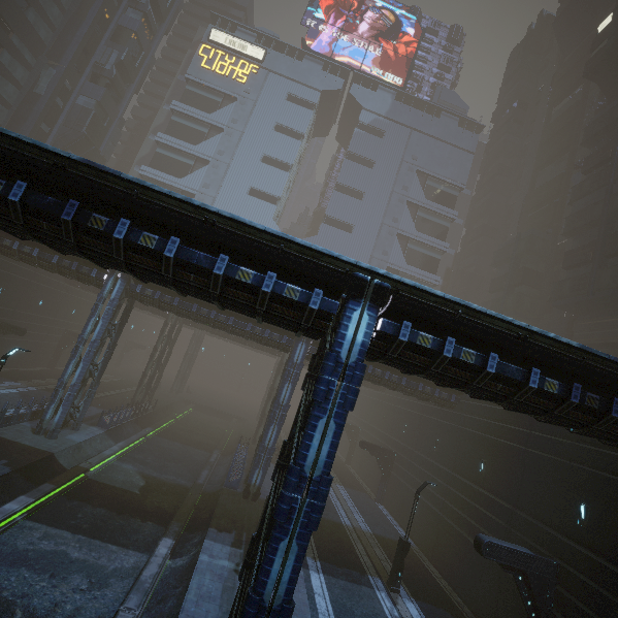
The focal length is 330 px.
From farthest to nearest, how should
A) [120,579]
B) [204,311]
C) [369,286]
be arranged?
[204,311] → [120,579] → [369,286]

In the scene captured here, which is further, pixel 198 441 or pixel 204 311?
pixel 198 441

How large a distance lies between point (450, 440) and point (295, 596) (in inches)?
616

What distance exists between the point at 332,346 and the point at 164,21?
68901 mm

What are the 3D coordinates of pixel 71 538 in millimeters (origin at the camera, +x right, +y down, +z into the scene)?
(-10532, 10177, 14429)

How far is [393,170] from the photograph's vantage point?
55.6 m

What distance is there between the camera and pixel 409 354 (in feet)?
30.8

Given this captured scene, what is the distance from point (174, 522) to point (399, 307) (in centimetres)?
1663

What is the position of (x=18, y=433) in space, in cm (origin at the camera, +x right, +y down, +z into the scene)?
(-1786, 768, 2008)

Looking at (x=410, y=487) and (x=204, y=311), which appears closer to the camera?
(x=204, y=311)

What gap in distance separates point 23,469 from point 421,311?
21.0 meters

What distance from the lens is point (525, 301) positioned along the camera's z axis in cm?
4035

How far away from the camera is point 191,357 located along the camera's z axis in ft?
168

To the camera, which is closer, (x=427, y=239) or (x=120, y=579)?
(x=120, y=579)

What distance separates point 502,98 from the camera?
216ft

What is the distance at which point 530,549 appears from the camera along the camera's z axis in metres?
15.4

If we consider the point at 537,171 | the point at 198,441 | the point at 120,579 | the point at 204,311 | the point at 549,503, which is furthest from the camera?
the point at 537,171

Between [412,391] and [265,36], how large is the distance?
206ft

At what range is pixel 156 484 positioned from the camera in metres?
22.0

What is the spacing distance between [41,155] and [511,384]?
47.3ft

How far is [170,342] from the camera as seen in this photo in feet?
124

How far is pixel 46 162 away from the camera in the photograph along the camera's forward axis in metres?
8.51

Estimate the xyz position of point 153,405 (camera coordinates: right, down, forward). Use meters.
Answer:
(-18.28, 11.41, 38.49)
